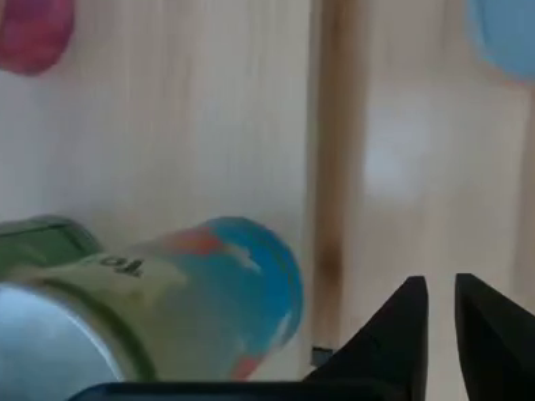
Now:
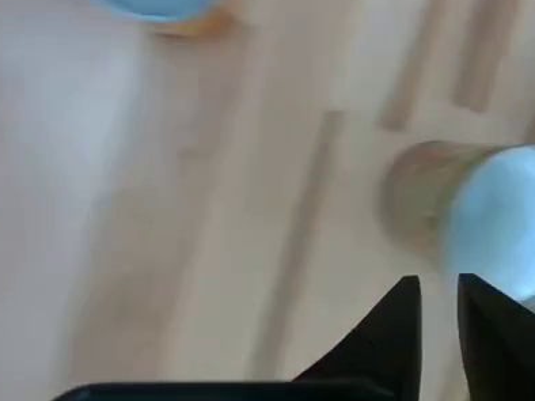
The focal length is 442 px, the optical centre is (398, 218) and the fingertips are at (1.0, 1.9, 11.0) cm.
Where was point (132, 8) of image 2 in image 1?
[519, 76]
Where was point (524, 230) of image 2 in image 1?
out of view
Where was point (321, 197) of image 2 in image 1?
out of view
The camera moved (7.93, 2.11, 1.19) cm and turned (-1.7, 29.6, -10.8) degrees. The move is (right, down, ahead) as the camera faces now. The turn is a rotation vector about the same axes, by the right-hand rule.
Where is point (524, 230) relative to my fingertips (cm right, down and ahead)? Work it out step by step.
Same point in image 1: out of view, so can't triangulate
Estimated depth ≈ 15.9 cm
Right of the camera = (x - centre x) · depth / focal length = (524 - 398) · 15.9 / 442 = 4.5 cm
Down from the camera = (y - centre y) · depth / focal length = (230 - 218) · 15.9 / 442 = 0.4 cm
From the fingertips = (right, down, depth) - fingertips = (4.5, 0.4, 15.9) - (1.0, 1.9, 11.0) = (3.5, -1.5, 4.9) cm
Between the fingers? no
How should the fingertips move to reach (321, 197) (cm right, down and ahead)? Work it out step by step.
Same point in image 1: out of view, so can't triangulate
Estimated depth ≈ 23.8 cm
Right of the camera = (x - centre x) · depth / focal length = (321 - 398) · 23.8 / 442 = -4.1 cm
Down from the camera = (y - centre y) · depth / focal length = (197 - 218) · 23.8 / 442 = -1.1 cm
From the fingertips = (right, down, depth) - fingertips = (-4.1, -1.1, 23.8) - (1.0, 1.9, 11.0) = (-5.1, -3.0, 12.8) cm
Between the fingers? no
